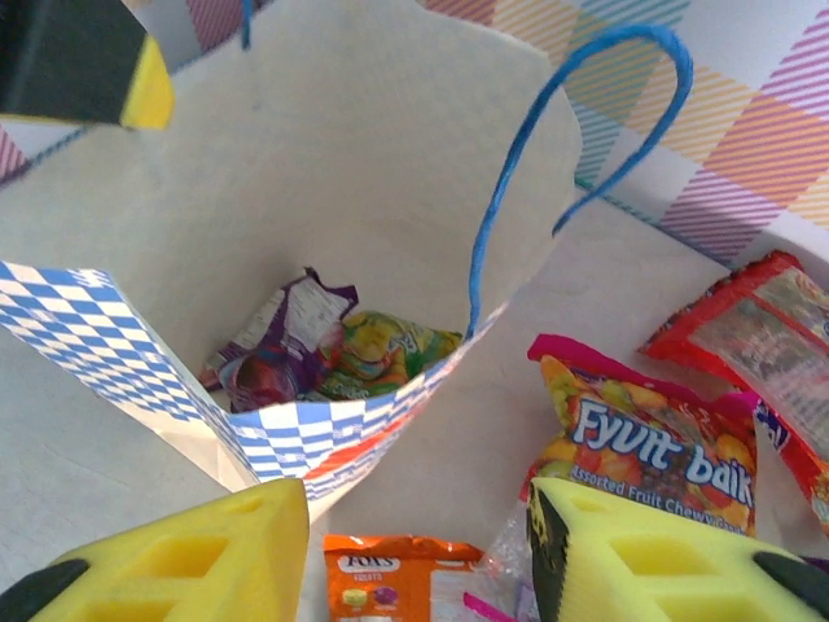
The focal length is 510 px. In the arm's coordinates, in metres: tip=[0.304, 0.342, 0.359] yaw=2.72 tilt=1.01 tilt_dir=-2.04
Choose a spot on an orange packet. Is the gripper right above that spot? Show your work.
Orange packet: pixel (384, 577)
Going straight down, the gripper lands at: (378, 590)
Gap right in the image ≈ 0.004 m
Gap up in the image ≈ 0.008 m
Image right, in the arm's axes = (cos(yaw), sin(yaw)) = (cos(2.72), sin(2.72)) = (-0.912, 0.409)
Image up, in the arm's axes = (-sin(yaw), cos(yaw)) = (-0.409, -0.912)
Move = gap right * image right + gap up * image up = 0.004 * (-0.912, 0.409) + 0.008 * (-0.409, -0.912) = (-0.007, -0.006) m
Target = tip + move = (0.304, 0.342) + (-0.007, -0.006) = (0.297, 0.336) m
Length of the move = sqrt((-0.007)^2 + (-0.006)^2) = 0.009 m
Lined up (within 0.02 m)? 0.009 < 0.02, so yes
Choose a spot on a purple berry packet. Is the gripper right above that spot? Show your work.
Purple berry packet: pixel (283, 353)
Going straight down, the gripper lands at: (378, 590)
Gap right in the image ≈ -0.082 m
Gap up in the image ≈ 0.166 m
Image right, in the arm's axes = (cos(yaw), sin(yaw)) = (cos(2.72), sin(2.72)) = (-0.912, 0.409)
Image up, in the arm's axes = (-sin(yaw), cos(yaw)) = (-0.409, -0.912)
Move = gap right * image right + gap up * image up = -0.082 * (-0.912, 0.409) + 0.166 * (-0.409, -0.912) = (0.007, -0.185) m
Target = tip + move = (0.304, 0.342) + (0.007, -0.185) = (0.311, 0.157) m
Length of the move = sqrt(0.007^2 + (-0.185)^2) = 0.185 m
Lined up (within 0.02 m)? 0.185 >= 0.02, so no
